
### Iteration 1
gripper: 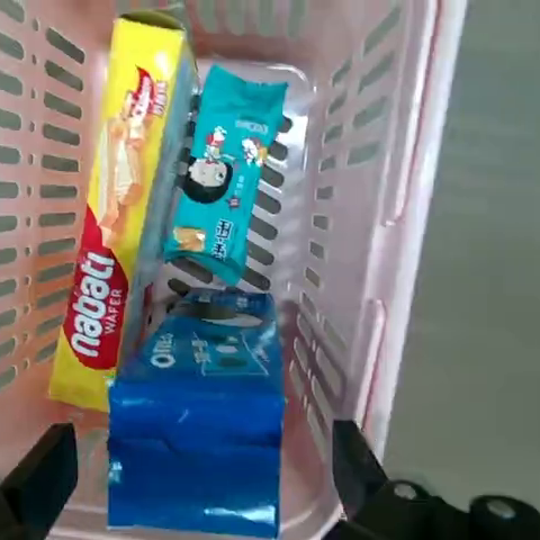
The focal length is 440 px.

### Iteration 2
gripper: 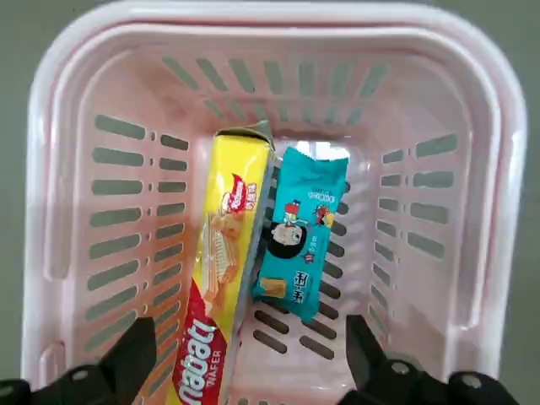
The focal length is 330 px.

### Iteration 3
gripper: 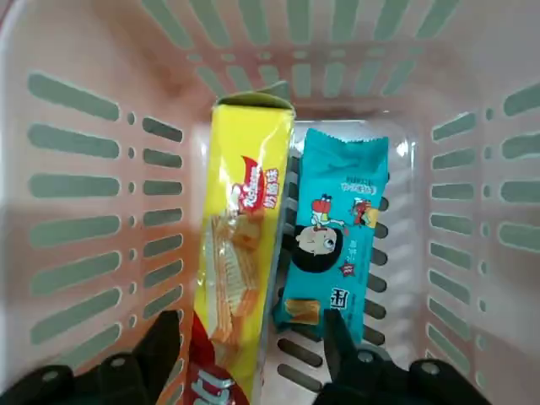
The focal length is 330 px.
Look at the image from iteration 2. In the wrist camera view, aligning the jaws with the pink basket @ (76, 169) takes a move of 0.083 m left and 0.071 m up.
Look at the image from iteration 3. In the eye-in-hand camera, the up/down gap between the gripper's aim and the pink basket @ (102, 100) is 0.100 m up.
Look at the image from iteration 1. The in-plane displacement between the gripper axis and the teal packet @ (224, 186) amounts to 0.003 m right and 0.093 m up.
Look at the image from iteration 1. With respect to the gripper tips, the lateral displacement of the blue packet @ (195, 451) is 0.004 m left.
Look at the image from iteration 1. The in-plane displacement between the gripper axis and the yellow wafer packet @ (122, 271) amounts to 0.046 m left and 0.047 m up.
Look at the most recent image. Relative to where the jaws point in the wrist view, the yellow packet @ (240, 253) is 0.038 m up.
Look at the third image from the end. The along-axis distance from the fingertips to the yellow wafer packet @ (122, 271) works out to 0.066 m.
